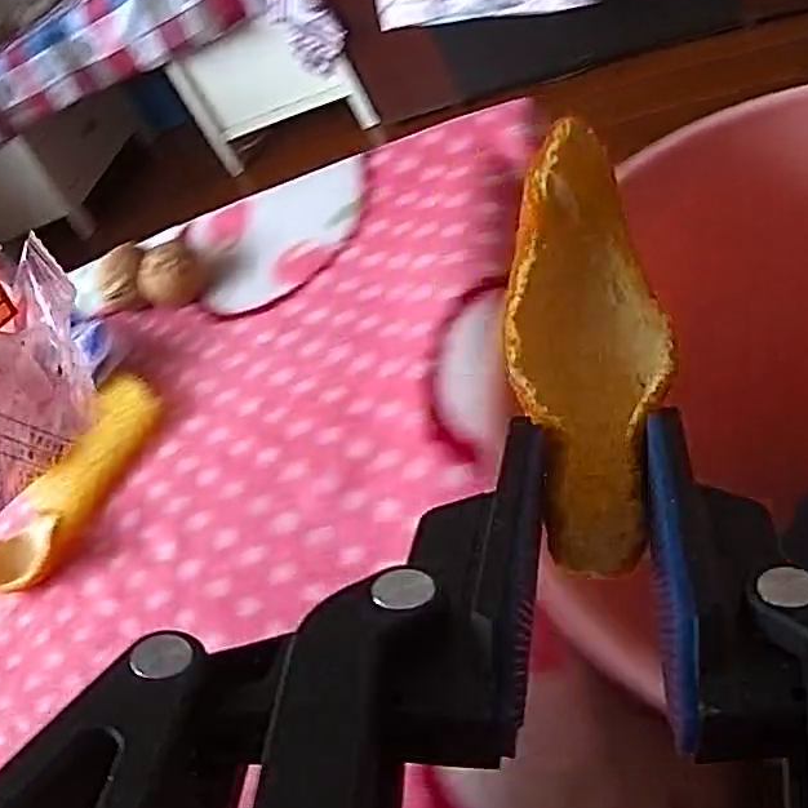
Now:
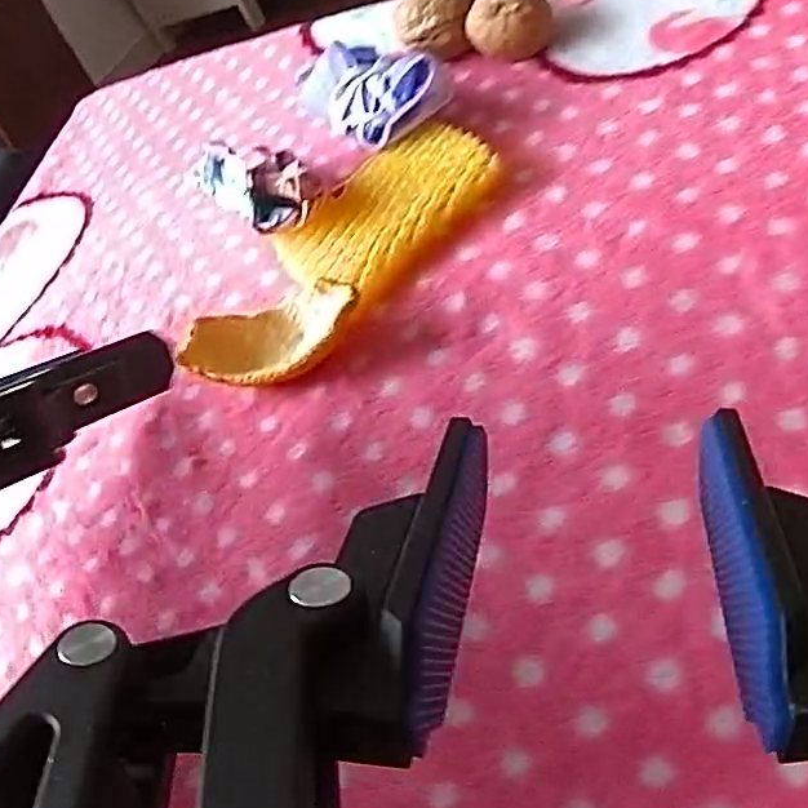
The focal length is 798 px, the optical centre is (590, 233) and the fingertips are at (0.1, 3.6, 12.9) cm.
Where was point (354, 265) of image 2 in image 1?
[62, 497]
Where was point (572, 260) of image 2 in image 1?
[199, 478]
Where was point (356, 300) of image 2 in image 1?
[61, 524]
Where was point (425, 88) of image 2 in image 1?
[108, 345]
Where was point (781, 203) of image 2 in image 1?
[333, 414]
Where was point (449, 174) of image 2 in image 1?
[124, 417]
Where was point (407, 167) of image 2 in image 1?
[99, 412]
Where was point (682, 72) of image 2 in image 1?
[291, 302]
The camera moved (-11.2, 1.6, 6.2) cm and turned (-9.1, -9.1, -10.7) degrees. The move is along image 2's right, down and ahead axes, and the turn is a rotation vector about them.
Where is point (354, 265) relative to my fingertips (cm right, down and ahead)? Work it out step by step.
In image 1: (62, 497)
Lens distortion: too large to triangulate
Depth ≈ 25.4 cm
Right of the camera ≈ -7.8 cm
Down from the camera ≈ 1.1 cm
Offset = (right, down, depth) − fingertips = (-7.8, 1.1, 25.4) − (0.1, 3.6, 12.9) = (-7.9, -2.5, 12.5) cm
Between the fingers? no
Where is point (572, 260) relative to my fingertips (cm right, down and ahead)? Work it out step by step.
In image 1: (199, 478)
Lens distortion: too large to triangulate
Depth ≈ 24.3 cm
Right of the camera = (x − centre x) × depth / focal length = (572 − 590) × 24.3 / 798 = -0.5 cm
Down from the camera = (y − centre y) × depth / focal length = (260 − 233) × 24.3 / 798 = 0.8 cm
Offset = (right, down, depth) − fingertips = (-0.5, 0.8, 24.3) − (0.1, 3.6, 12.9) = (-0.6, -2.8, 11.4) cm
Between the fingers? no
